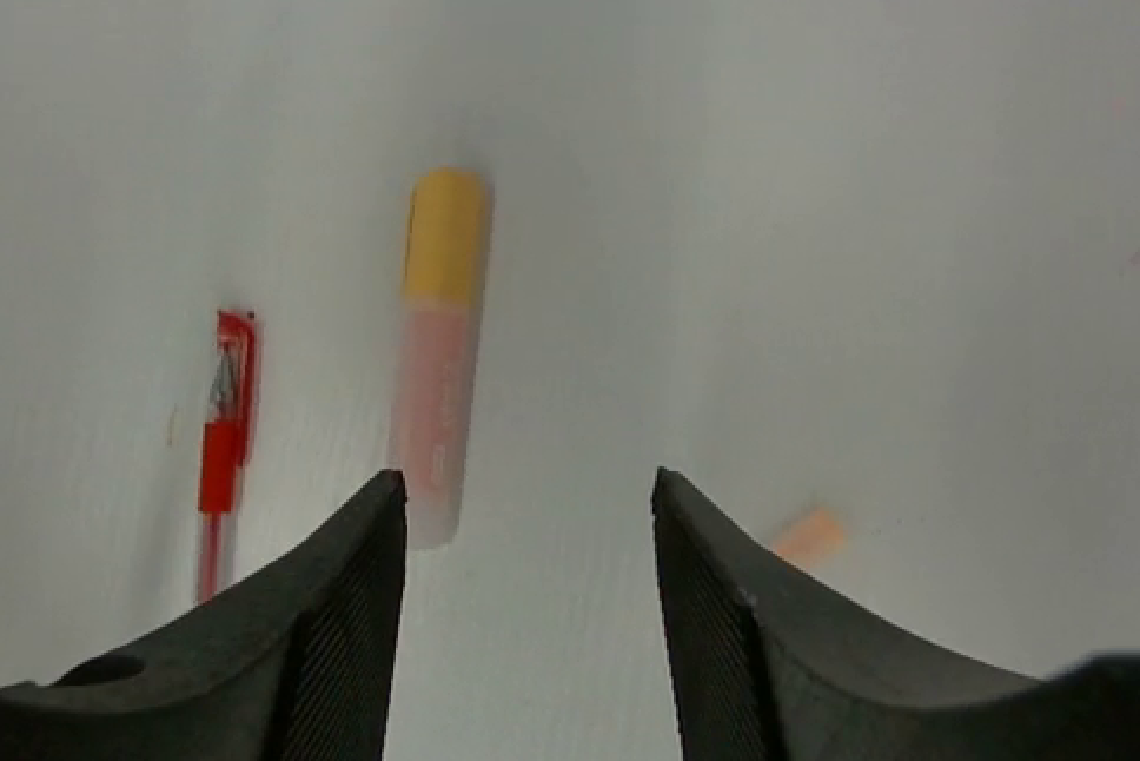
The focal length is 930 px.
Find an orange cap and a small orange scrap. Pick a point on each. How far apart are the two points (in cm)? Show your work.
Orange cap: at (446, 239), depth ≈ 28.4 cm
Small orange scrap: at (806, 535), depth ≈ 28.2 cm
Gap in the image plane ≈ 14.3 cm
Depth gap = 28.4 - 28.2 = 0.2 cm
Total distance = √(gap in the image plane² + depth gap²) = √(14.3² + 0.2²) = 14.3 cm
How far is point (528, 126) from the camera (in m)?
0.300
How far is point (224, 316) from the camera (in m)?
0.300
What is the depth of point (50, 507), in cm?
30.4
